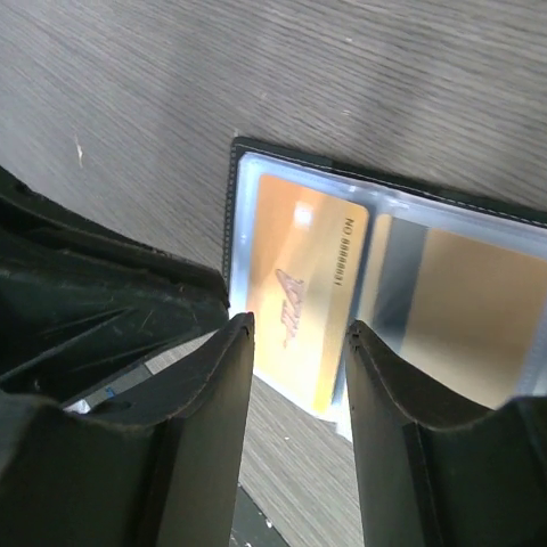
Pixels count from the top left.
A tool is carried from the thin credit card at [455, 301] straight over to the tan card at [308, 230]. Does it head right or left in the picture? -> Left.
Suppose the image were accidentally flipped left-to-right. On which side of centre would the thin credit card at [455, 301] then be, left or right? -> Left.
